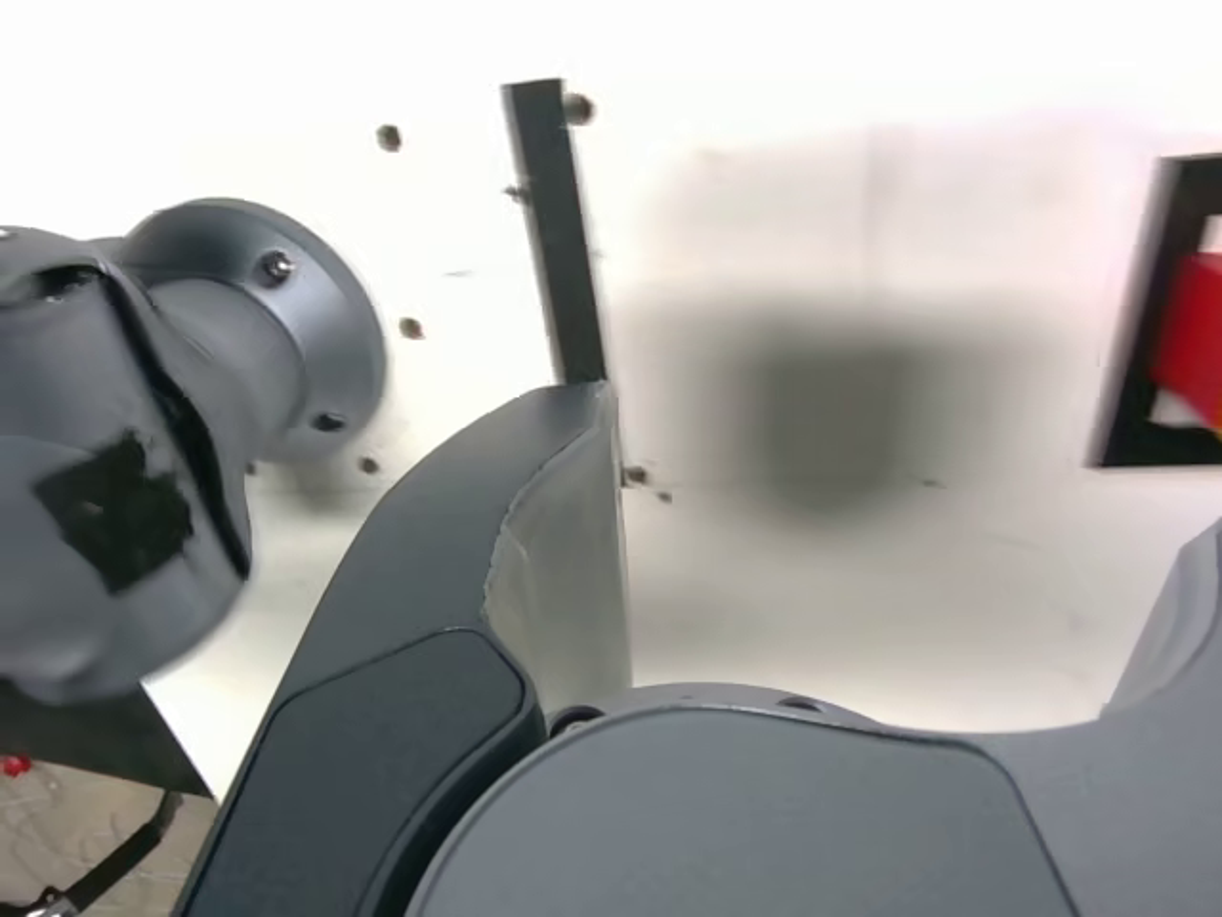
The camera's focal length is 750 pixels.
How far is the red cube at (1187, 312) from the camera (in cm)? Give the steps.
Actual size ≈ 4.5 cm
Opposite edges: (1187, 258), (1187, 405)
Apparent size = 405 − 258 = 147 px
Depth = focal length × actual size / apparent size = 750 × 4.5 / 147 = 23.0 cm
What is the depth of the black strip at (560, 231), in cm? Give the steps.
Actual size ≈ 1.8 cm
Opposite edges: (529, 237), (582, 228)
Apparent size = √((582 − 529)² + (237 − 228)²) = 54 px
Depth = focal length × actual size / apparent size = 750 × 1.8 / 54 = 25.0 cm
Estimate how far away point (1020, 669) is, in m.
0.32
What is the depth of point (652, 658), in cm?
35.5
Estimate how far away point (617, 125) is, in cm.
23.0
